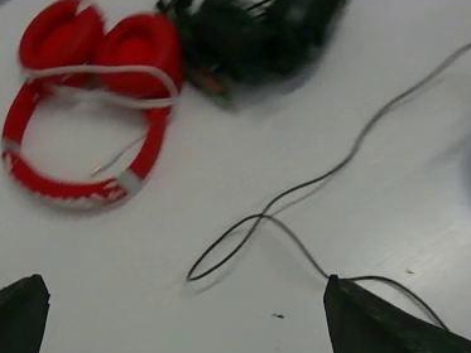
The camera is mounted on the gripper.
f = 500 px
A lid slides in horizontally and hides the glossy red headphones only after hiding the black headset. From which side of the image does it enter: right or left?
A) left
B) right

B)

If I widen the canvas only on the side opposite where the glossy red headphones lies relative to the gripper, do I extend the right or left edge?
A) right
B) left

A)

